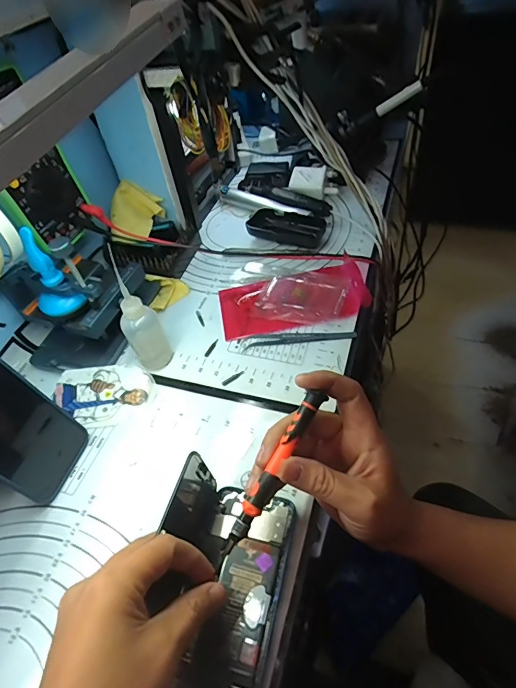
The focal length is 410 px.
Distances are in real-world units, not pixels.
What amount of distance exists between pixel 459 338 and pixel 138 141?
1205 mm

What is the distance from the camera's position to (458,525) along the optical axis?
0.318m

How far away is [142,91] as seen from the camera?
45.6cm

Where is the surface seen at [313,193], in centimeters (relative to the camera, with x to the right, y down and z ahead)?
(8.4, -23.0, 62.3)

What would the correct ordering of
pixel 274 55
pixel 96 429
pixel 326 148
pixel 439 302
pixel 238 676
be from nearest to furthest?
pixel 238 676 < pixel 96 429 < pixel 274 55 < pixel 326 148 < pixel 439 302

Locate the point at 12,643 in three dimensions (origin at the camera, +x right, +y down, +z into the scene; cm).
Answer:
(-18.1, 22.2, 30.0)

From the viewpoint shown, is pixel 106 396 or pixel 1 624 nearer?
pixel 1 624

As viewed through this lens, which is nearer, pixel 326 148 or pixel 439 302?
pixel 326 148

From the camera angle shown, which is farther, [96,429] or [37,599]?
[96,429]

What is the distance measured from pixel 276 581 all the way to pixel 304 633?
0.505 m

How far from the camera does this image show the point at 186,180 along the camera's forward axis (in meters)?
0.558

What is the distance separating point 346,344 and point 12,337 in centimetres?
37.8

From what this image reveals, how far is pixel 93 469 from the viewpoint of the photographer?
1.260 feet

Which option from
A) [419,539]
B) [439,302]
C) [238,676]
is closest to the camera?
[238,676]

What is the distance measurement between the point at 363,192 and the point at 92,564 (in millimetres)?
507

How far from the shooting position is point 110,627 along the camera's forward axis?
0.669 feet

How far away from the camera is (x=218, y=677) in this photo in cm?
26.9

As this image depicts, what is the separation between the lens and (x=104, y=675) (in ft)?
0.624

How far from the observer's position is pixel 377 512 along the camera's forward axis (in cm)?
27.5

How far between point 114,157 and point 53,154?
12.7 cm

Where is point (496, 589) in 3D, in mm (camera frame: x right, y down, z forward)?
(186, 191, 316)

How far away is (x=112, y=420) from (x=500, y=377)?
1226 millimetres

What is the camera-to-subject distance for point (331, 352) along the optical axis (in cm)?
44.2
